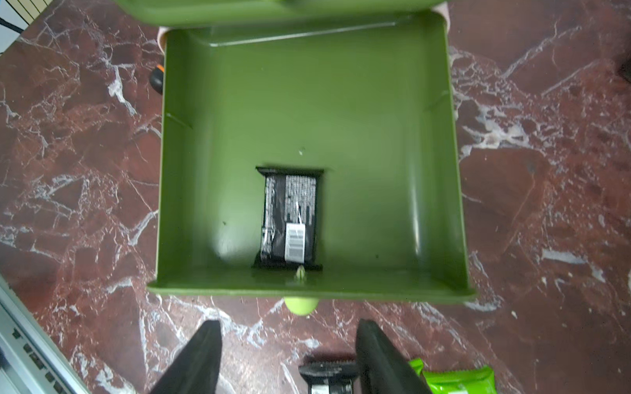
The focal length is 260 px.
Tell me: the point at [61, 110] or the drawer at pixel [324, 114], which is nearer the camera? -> The drawer at pixel [324, 114] is closer.
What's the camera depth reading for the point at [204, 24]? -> The camera is 153 mm from the point at [204, 24].
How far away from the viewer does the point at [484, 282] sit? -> The camera is 266 mm from the point at [484, 282].
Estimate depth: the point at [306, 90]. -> Looks like 221 mm.
